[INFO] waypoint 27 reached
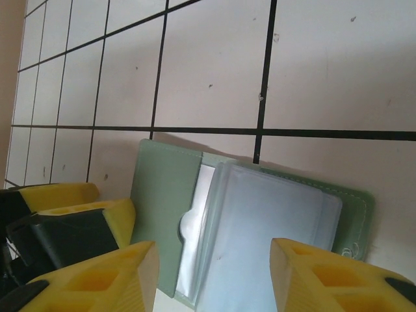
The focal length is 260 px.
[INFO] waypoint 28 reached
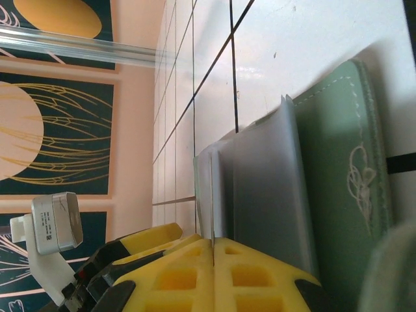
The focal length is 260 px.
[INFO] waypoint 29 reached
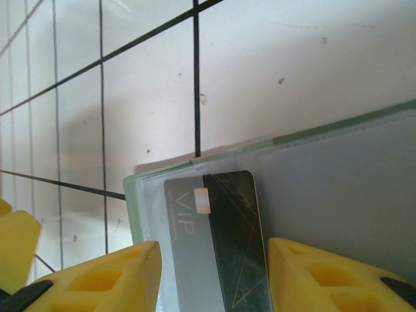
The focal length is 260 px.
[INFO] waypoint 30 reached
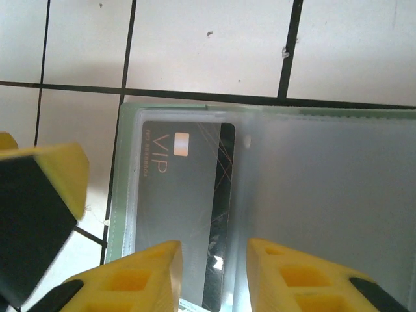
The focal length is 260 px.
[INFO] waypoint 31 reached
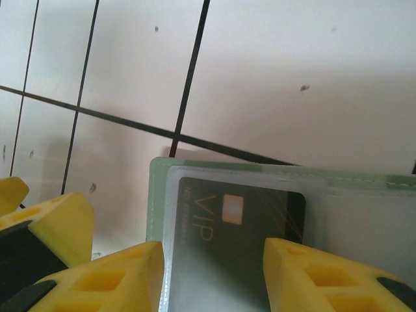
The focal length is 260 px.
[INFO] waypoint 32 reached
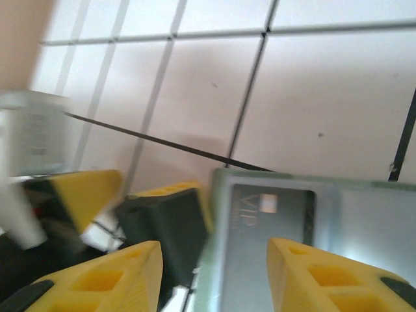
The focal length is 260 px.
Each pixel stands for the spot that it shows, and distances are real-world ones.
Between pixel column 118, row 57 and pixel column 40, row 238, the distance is 22.4 cm.
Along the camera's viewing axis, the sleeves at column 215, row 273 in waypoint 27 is 15.8 cm out.
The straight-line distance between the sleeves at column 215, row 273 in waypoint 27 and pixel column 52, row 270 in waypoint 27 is 9.3 cm.
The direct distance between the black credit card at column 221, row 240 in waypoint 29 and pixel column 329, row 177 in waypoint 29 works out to 5.0 cm.
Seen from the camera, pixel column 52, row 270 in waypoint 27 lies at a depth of 14.2 cm.
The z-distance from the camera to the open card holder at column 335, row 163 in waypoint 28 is 7.1 cm.
